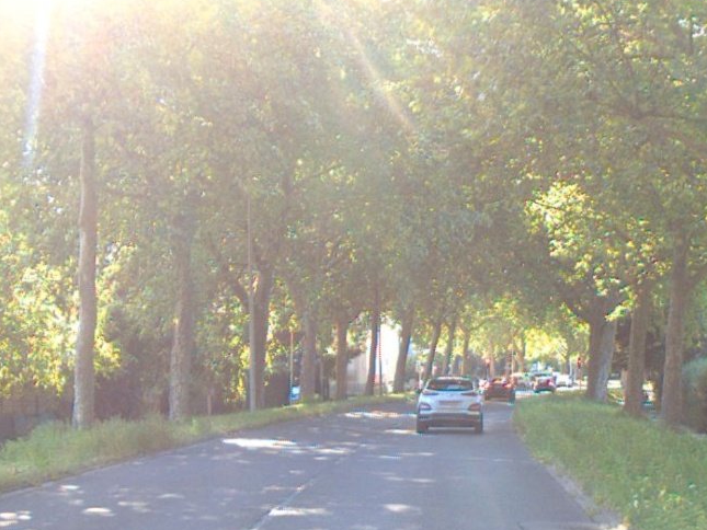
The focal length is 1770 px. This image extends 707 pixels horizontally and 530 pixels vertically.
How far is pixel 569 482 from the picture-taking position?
2642 cm

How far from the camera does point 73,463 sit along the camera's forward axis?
2872 centimetres

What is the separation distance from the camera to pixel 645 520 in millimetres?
16934

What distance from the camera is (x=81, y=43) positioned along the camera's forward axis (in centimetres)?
2334

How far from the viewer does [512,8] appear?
94.0ft

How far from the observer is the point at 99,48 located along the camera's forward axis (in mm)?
24344

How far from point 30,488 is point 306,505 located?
4.61m

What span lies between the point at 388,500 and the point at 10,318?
32.2 metres

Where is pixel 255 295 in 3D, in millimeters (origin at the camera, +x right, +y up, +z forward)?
(-3697, -1105, 67564)

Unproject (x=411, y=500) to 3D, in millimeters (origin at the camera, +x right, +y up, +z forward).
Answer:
(740, -2855, 22358)

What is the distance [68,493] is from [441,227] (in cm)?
5555

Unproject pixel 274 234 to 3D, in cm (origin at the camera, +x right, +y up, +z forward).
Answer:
(-300, 109, 6811)

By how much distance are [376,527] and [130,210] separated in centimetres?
2945

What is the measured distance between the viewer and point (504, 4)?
2583 cm

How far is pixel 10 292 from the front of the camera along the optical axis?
5309 cm

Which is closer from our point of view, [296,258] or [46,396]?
[46,396]

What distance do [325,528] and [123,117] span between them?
16.0m

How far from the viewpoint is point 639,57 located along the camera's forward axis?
98.6ft

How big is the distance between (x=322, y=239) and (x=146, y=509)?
52793mm
